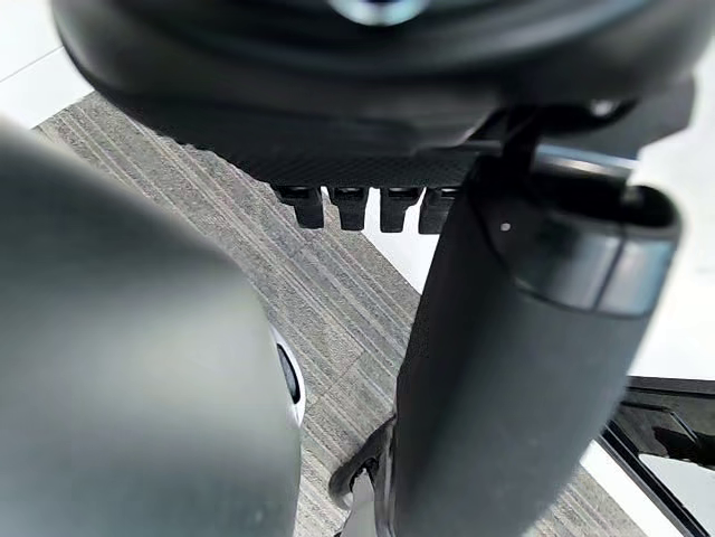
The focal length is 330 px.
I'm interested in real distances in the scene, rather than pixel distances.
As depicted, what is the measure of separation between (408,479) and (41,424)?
7.4 cm

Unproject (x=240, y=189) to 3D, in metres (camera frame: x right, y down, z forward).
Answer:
(-0.242, -0.170, 0.598)

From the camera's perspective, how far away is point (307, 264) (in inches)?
23.70

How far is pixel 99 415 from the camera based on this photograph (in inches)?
3.06

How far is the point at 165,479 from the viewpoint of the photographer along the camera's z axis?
84mm

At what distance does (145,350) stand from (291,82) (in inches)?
4.01

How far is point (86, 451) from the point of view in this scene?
0.07 meters

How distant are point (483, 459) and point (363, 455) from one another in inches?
23.02

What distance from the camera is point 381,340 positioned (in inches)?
23.98

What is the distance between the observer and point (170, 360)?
0.11m

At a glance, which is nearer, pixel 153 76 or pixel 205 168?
pixel 153 76

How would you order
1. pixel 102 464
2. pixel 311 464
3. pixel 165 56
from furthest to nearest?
1. pixel 311 464
2. pixel 102 464
3. pixel 165 56

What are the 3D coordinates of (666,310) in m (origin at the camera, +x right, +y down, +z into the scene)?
(0.244, 0.022, 0.282)

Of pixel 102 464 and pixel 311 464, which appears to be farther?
pixel 311 464

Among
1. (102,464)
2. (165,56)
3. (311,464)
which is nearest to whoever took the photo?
(165,56)

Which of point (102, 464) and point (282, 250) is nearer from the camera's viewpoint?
point (102, 464)

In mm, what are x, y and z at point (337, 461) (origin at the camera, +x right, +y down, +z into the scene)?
(-63, 298, 564)

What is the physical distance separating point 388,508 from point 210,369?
0.09 m

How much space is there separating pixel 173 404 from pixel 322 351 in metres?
0.49

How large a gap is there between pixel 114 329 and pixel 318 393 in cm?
49.9

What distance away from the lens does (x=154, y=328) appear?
0.12m

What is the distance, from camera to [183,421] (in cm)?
9.9

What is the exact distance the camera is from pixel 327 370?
0.58 metres
